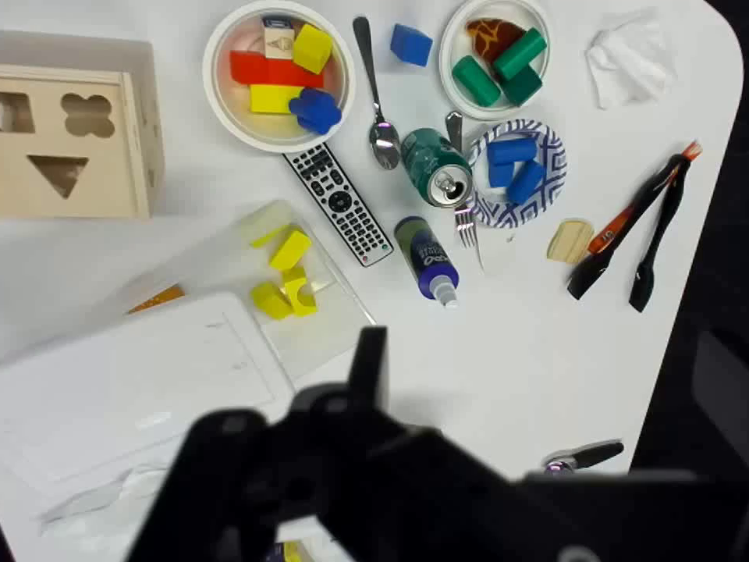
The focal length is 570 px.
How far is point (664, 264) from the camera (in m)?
0.965
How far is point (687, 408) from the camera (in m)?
2.362
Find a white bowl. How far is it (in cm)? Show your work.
Location: (274, 133)
Edges: (203, 76), (354, 76)
Size in pixels = 354 − 203 = 151 px
True size ≈ 15.3 cm
Depth = focal length × true size / size in pixels = 570 × 15.3 / 151 = 57.8 cm
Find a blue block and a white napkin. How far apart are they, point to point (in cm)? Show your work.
Blue block: pixel (409, 41), depth ≈ 63.5 cm
White napkin: pixel (631, 63), depth ≈ 72.8 cm
Offset in the image plane ≈ 27.9 cm
Depth offset = 72.8 − 63.5 = 9.3 cm
Total distance = √(offset in the image plane² + depth offset²) = √(27.9² + 9.3²) = 29.4 cm
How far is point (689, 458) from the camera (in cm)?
254.6
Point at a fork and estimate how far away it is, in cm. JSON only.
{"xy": [454, 119], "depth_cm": 72.7}
